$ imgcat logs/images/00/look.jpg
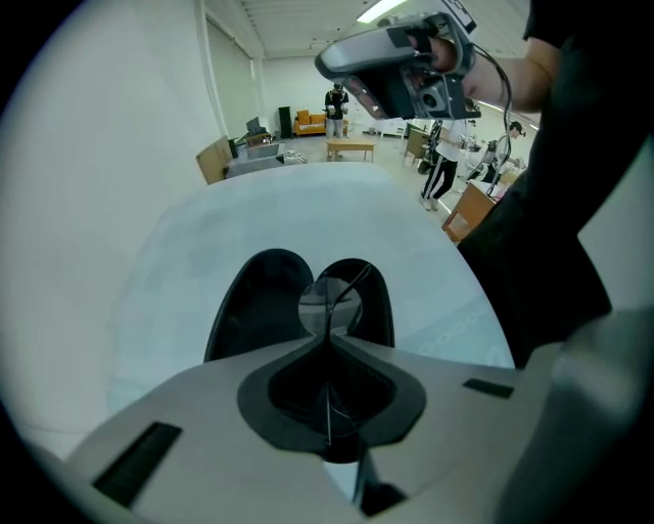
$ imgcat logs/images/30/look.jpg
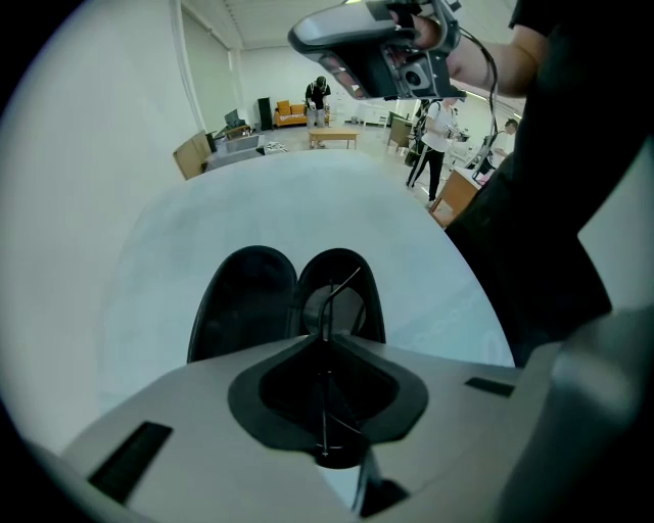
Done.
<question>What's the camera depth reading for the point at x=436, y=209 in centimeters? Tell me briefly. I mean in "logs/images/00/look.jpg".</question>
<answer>The scene depth at the point at x=436, y=209 is 185.7 cm.</answer>
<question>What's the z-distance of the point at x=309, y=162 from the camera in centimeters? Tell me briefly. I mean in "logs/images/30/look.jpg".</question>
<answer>The point at x=309, y=162 is at a depth of 29.9 cm.</answer>
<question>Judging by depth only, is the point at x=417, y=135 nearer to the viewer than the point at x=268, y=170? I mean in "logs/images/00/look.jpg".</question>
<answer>no</answer>
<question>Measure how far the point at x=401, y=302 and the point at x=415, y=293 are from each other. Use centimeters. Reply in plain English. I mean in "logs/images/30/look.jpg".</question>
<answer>Straight-line distance, the point at x=401, y=302 to the point at x=415, y=293: 2.1 cm.</answer>
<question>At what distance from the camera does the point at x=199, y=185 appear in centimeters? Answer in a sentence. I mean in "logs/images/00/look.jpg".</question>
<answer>The camera sees the point at x=199, y=185 at a depth of 77.5 cm.</answer>
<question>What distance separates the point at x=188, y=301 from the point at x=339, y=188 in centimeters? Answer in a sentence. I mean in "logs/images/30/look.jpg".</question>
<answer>The distance of the point at x=188, y=301 from the point at x=339, y=188 is about 26.7 cm.</answer>
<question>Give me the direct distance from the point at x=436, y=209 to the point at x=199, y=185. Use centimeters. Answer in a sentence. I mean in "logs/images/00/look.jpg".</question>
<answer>The distance separating the point at x=436, y=209 and the point at x=199, y=185 is roughly 260.8 cm.</answer>
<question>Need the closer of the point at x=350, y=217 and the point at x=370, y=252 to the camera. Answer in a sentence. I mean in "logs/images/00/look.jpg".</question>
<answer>Looking at the point at x=350, y=217 and the point at x=370, y=252, the camera sits closer to the point at x=370, y=252.</answer>
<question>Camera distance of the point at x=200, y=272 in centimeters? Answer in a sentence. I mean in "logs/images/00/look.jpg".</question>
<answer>The estimated depth of the point at x=200, y=272 from the camera is 17.6 cm.</answer>
